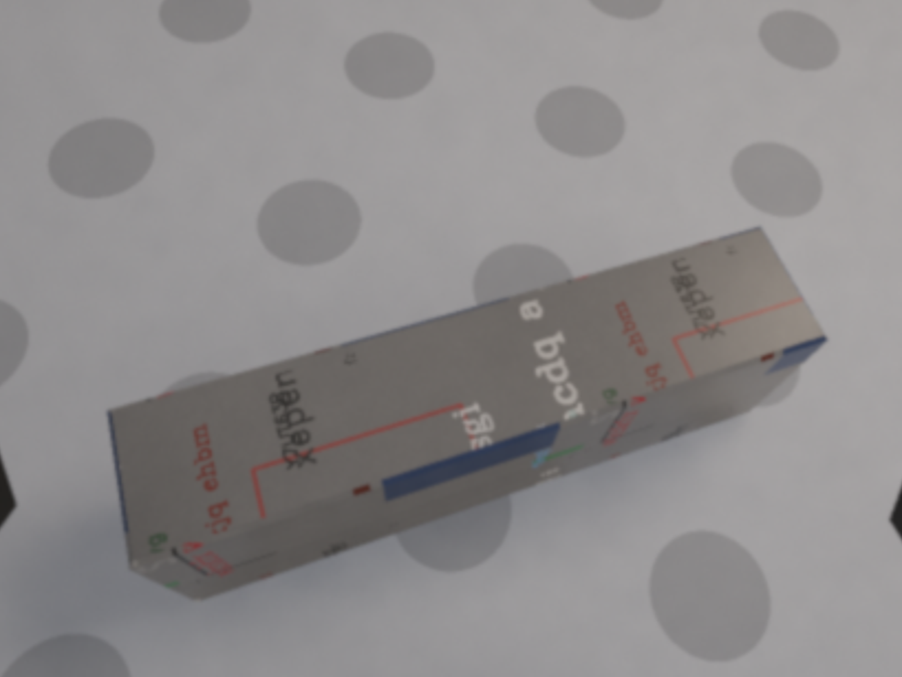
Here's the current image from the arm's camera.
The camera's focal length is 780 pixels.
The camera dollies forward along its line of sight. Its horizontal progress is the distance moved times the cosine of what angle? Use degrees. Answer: 65
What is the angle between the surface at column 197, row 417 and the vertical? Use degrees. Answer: 90
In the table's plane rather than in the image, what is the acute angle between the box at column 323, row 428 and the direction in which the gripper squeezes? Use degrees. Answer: 20
